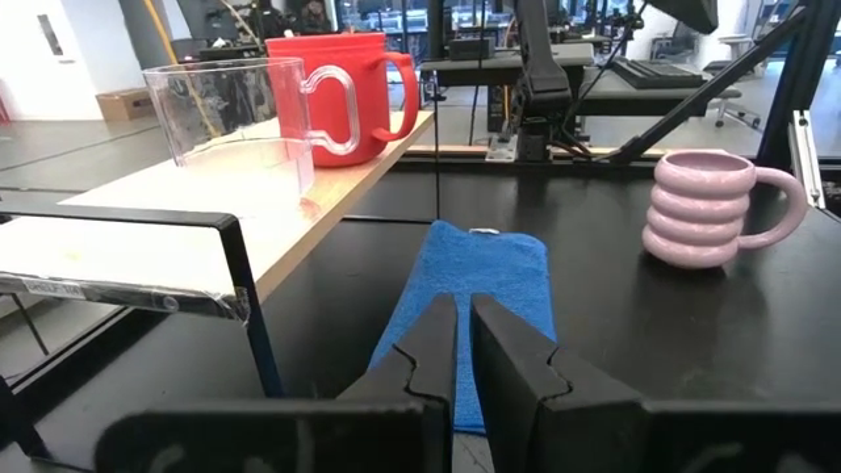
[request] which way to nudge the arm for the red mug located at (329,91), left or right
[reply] left
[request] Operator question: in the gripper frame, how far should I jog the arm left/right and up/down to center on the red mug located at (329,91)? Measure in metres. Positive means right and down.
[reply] (-0.061, -0.053)
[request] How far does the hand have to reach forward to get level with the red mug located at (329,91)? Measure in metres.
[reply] 0.142
